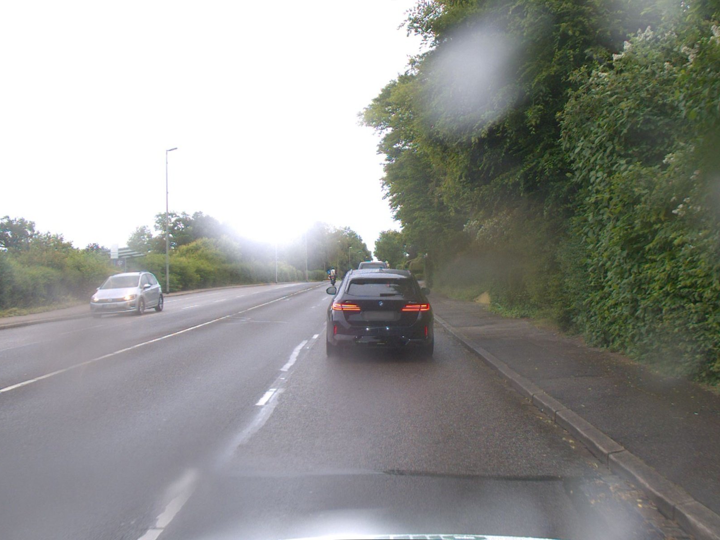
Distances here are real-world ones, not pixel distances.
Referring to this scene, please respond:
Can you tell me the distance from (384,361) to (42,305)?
2388 cm

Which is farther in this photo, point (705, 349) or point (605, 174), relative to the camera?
point (605, 174)

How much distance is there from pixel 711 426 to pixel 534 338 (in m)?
8.44

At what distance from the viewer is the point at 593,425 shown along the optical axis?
6.63m

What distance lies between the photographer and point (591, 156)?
35.2 ft

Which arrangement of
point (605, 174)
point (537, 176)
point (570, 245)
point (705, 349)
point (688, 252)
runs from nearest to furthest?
1. point (688, 252)
2. point (705, 349)
3. point (605, 174)
4. point (570, 245)
5. point (537, 176)

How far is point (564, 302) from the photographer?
1436 centimetres

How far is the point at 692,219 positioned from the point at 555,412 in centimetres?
264

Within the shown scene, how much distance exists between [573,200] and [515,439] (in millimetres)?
6772

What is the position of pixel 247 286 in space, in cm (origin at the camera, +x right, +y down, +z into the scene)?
(-1187, 170, 7760)

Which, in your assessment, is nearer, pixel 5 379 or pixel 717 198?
pixel 717 198

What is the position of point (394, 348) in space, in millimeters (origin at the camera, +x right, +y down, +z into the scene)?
(560, 1208, 11705)

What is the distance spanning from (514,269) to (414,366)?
33.5ft

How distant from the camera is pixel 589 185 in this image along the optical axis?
11.5 metres

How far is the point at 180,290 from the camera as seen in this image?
188ft

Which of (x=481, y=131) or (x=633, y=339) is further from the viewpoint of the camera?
(x=481, y=131)

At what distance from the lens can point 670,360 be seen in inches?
368

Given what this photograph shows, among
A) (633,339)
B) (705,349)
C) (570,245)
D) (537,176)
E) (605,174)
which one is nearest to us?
(705,349)

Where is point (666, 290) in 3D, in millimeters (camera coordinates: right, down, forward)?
(3909, 254, 9116)

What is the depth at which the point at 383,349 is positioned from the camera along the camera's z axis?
38.2ft

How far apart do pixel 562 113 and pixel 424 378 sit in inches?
193

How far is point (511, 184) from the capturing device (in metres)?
13.6

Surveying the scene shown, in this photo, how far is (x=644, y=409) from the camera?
712cm
